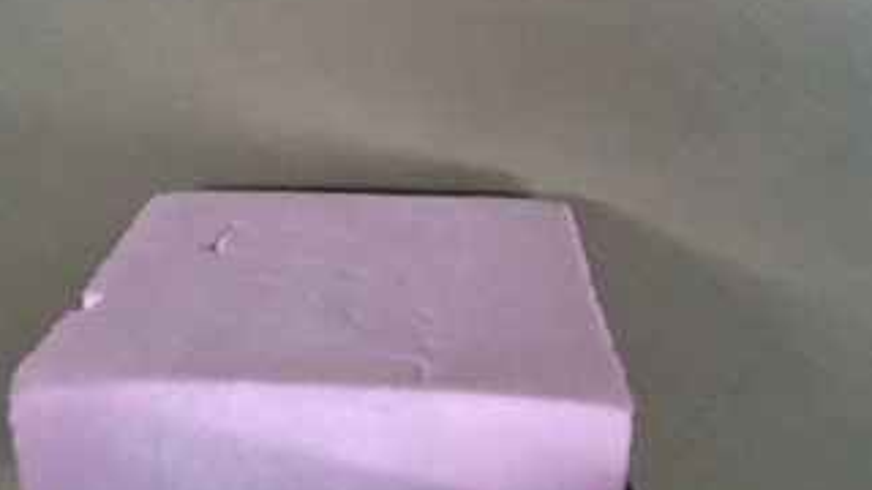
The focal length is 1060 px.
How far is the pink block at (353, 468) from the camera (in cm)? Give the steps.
Real span ≈ 6.1 cm
Endpoints: (20, 468), (625, 468)
Apparent span = 625 - 20 = 605 px
Distance = focal length · real span / apparent span = 1060 · 6.1 / 605 = 10.7 cm
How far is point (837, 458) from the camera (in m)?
0.18
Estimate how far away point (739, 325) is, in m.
0.17
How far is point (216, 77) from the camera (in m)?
0.17
